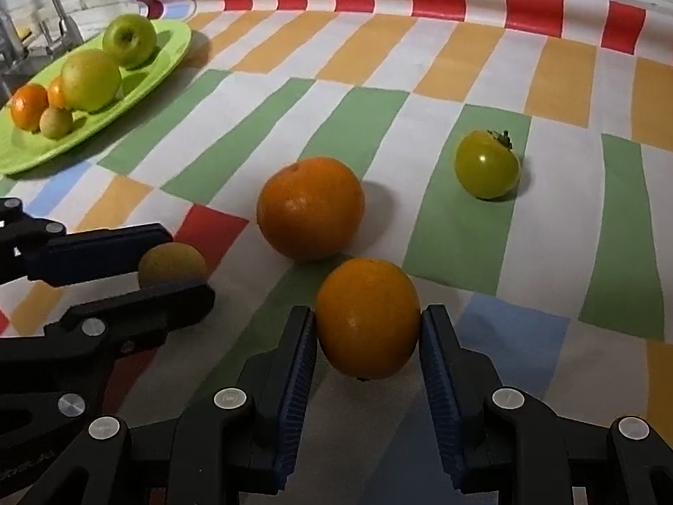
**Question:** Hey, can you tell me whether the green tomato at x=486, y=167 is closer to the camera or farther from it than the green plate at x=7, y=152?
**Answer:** closer

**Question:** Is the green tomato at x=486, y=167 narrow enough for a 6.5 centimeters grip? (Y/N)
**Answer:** Y

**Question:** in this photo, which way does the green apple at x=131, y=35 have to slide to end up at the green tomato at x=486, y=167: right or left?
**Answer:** right

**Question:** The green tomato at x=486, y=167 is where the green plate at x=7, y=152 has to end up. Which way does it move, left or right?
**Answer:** right

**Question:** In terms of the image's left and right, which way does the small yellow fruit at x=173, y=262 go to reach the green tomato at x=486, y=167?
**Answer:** right

